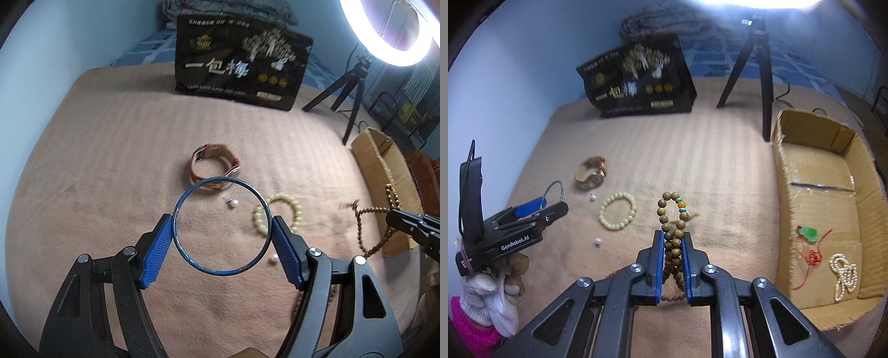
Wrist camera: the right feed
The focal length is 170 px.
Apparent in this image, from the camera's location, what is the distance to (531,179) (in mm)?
352

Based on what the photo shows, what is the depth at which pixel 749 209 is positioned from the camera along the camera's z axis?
192 millimetres

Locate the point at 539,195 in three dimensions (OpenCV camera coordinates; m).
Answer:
(-0.298, 0.011, 0.308)

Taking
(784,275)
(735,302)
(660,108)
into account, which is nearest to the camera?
(735,302)

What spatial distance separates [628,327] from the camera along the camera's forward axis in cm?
4.3

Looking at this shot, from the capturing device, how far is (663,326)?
15.1 centimetres

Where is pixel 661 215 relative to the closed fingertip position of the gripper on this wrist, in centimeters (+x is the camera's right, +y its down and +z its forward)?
(-0.7, -1.6, 0.7)

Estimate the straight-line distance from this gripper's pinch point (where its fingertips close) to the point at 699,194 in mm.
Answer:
103

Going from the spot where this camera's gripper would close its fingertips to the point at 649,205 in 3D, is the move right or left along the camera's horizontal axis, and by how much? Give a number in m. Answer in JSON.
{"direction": "left", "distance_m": 0.029}

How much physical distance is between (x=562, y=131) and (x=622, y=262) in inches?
17.20

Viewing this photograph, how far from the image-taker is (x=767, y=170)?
0.691ft

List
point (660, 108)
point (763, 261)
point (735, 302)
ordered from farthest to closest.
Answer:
point (660, 108)
point (763, 261)
point (735, 302)

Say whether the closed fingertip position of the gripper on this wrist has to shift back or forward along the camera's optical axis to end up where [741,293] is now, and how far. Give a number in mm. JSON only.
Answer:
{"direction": "back", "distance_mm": 69}

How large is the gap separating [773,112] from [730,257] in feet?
0.918

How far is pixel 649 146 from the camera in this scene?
0.284m

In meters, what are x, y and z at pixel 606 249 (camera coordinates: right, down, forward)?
(-0.087, 0.079, 0.215)

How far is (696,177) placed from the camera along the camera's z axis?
0.233 meters

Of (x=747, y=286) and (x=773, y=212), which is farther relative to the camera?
(x=773, y=212)

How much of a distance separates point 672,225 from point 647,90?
10.96 inches

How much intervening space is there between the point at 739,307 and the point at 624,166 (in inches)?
10.36

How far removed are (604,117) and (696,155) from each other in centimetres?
27.2

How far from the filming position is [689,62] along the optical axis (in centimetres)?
47.4

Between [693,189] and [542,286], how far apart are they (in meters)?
0.317

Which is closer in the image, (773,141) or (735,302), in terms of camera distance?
(735,302)

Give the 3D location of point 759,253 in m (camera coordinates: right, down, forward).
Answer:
(0.103, 0.071, 0.165)

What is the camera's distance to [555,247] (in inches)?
9.27

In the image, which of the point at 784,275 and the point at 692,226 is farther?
the point at 692,226
